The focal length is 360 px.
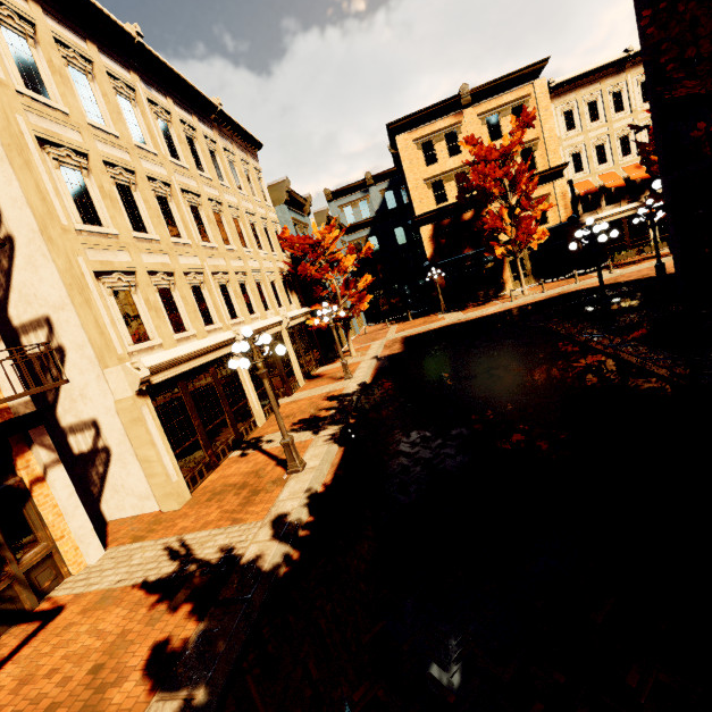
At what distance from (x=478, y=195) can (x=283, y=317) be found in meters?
17.2

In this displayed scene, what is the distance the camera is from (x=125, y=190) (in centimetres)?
1029

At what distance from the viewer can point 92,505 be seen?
9.51 metres

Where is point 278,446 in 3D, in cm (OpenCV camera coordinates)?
(-236, 276, 1102)

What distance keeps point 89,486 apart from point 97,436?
1.53m

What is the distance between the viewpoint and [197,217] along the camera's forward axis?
13541 mm

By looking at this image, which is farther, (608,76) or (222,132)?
(608,76)

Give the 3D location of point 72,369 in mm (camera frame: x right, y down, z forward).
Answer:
(-6819, 322, 8659)

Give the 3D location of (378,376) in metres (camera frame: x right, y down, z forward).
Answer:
(1.00, 0.90, 16.22)

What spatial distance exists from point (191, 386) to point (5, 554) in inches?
206

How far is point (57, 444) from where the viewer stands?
924 centimetres

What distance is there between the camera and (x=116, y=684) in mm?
4531

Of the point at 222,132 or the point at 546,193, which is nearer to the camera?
the point at 222,132

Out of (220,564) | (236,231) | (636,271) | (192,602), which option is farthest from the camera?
(636,271)

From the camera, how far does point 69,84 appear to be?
9.10m

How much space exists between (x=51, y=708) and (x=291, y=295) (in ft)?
60.2

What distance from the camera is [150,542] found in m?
7.68

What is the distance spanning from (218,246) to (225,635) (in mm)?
13022

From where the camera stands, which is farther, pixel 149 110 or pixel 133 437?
pixel 149 110

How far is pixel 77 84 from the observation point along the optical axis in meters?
9.62

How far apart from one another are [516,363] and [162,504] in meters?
11.1

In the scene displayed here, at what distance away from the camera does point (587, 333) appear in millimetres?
12533

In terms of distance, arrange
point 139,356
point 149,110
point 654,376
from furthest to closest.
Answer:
point 149,110
point 139,356
point 654,376
